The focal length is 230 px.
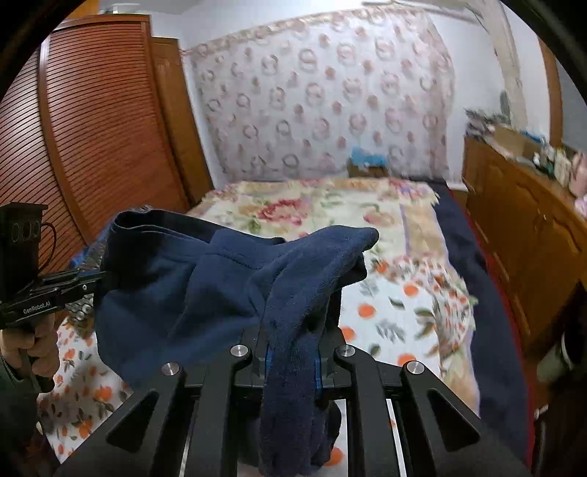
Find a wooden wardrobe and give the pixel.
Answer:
(92,128)

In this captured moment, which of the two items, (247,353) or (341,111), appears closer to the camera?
(247,353)

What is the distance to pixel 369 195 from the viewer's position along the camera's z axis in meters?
1.073

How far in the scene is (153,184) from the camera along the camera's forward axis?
1.103m

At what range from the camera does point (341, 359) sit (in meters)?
0.076

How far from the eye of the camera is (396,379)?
0.211 ft

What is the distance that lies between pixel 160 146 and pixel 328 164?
132.1 centimetres

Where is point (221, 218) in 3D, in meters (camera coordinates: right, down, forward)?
(-0.341, -0.169, 1.078)

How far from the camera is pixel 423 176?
1588 millimetres

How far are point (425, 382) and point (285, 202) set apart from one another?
1113mm

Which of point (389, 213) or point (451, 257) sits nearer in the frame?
point (451, 257)

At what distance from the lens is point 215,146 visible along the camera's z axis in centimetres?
195.8

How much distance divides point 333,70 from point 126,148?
1.530 meters

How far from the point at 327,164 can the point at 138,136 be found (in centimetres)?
145.8

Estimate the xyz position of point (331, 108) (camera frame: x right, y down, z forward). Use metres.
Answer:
(0.314, -1.145, 1.535)

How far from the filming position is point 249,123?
1765 millimetres

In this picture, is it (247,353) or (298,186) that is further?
(298,186)

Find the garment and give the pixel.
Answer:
(206, 290)

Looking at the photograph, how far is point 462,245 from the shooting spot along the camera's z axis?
0.682 m
